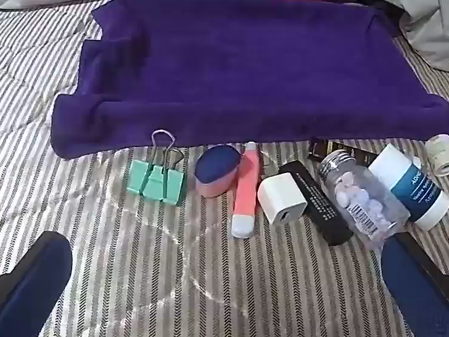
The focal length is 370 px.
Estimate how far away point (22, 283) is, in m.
0.07
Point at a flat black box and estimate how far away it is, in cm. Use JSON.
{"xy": [321, 203], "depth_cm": 27.6}
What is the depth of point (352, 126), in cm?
32.4
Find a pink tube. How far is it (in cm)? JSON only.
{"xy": [247, 192], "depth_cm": 27.7}
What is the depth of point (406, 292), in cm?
8.8
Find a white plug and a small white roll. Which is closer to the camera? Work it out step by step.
White plug: at (280, 199), depth ~ 25.8 cm
Small white roll: at (442, 154), depth ~ 30.5 cm
Comparison: 25.8 < 30.5
Answer: white plug
